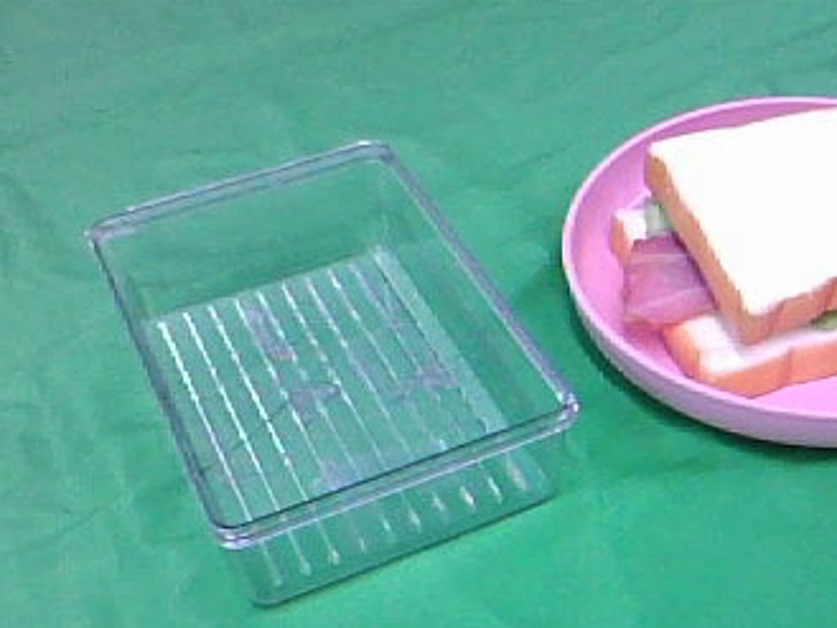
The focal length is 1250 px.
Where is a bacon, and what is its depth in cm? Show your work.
Pixel: (667, 293)
Endpoints: (625, 292), (695, 268)
Apparent size = √((695 − 625)² + (292 − 268)²) = 74 px
True size ≈ 3.0 cm
Distance = focal length × true size / apparent size = 1250 × 3.0 / 74 = 50.7 cm
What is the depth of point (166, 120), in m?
0.656
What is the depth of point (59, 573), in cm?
46.0
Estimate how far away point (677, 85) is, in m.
0.659
